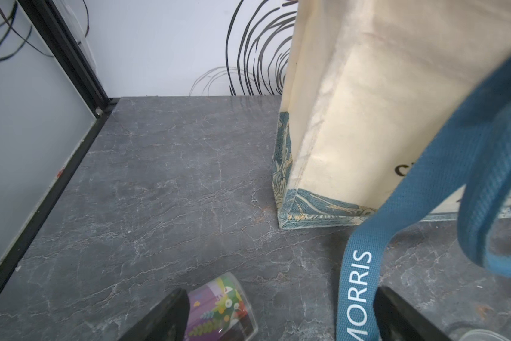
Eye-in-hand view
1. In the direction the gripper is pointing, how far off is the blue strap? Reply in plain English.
Approximately 0.021 m.
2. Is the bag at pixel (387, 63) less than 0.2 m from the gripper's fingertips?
Yes
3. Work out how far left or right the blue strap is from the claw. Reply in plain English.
0.093 m right, approximately.
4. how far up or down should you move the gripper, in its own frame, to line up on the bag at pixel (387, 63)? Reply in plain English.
It's 0.092 m up in the gripper's frame.
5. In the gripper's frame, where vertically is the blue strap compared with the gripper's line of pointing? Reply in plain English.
Offset is 0.072 m up.
